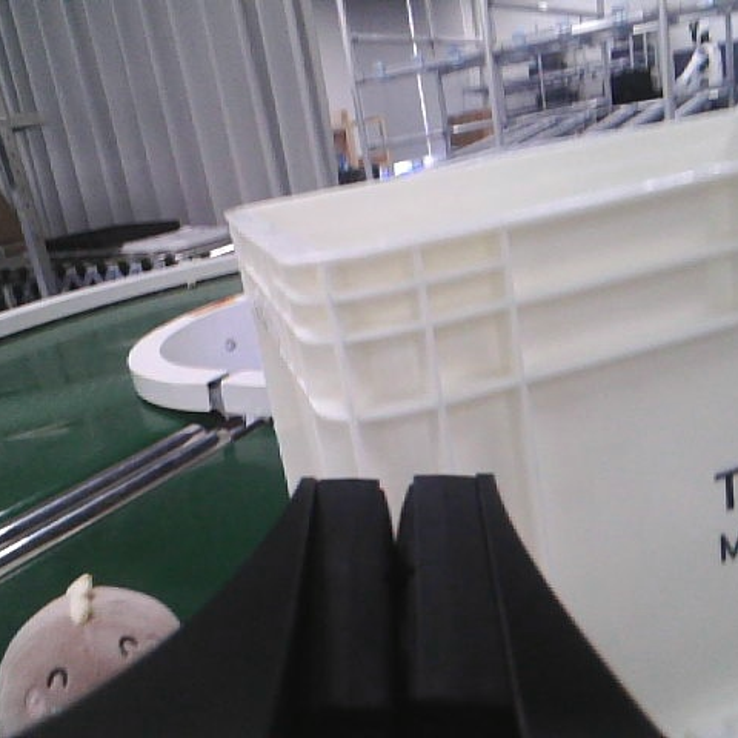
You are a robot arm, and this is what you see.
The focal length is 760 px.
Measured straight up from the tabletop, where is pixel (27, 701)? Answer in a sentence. It's 5.6 cm up.
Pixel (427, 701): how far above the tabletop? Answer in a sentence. Its height is 20.7 cm.
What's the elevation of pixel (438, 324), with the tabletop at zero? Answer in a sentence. Its height is 20.2 cm.
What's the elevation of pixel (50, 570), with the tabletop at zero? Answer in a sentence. Its height is 0.0 cm.
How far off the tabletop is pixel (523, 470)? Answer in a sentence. Its height is 14.5 cm.
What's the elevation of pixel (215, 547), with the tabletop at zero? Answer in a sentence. It's 0.0 cm up.
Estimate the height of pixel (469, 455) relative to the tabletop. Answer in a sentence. Its height is 15.5 cm.
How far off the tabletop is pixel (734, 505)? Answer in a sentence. It's 10.5 cm up.
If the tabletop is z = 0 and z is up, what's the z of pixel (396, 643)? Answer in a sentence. Its height is 20.7 cm.
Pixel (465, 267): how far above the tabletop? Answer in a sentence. It's 21.7 cm up.
